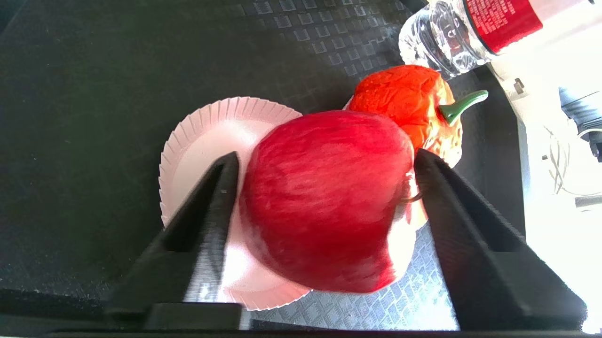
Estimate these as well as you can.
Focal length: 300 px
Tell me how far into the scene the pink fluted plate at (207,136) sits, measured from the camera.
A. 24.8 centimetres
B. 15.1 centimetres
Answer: B
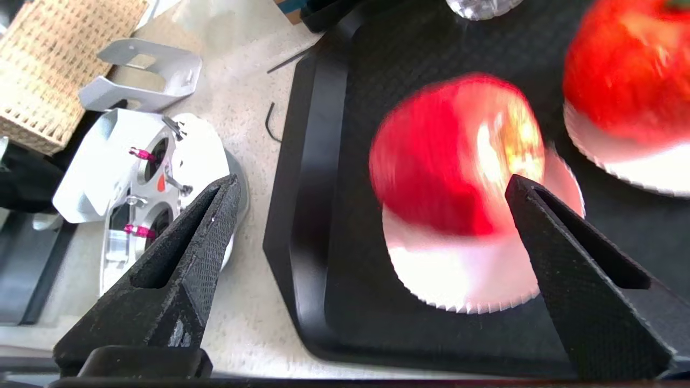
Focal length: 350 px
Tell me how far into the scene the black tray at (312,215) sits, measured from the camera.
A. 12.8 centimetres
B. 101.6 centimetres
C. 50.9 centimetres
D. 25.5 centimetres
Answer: D
